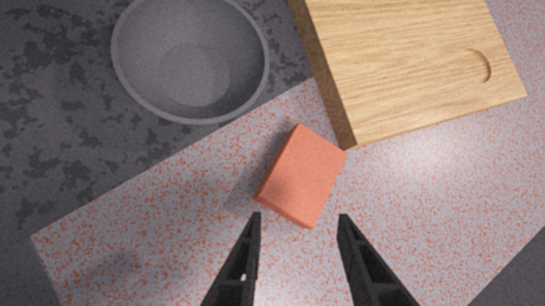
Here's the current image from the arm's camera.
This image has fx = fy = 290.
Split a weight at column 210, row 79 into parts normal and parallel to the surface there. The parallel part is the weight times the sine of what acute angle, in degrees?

around 0°

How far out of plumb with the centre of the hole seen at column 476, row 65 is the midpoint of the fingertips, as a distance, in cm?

around 22.7 centimetres

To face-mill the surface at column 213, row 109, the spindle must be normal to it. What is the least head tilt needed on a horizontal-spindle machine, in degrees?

around 46°

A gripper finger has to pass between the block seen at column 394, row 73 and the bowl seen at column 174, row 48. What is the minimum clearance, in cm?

around 4.8 centimetres

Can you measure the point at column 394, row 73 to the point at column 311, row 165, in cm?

around 10.3 centimetres

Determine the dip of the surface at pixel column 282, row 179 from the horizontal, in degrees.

around 0°

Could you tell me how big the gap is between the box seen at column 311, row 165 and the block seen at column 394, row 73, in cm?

around 0.7 centimetres

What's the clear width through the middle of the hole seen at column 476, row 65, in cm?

around 3.4 centimetres

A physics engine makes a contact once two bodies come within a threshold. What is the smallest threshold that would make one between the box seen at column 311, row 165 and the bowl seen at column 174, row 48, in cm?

around 3.5 centimetres

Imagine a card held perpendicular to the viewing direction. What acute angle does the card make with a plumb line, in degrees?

around 69°

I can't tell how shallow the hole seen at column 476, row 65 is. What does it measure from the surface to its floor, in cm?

around 0.4 centimetres

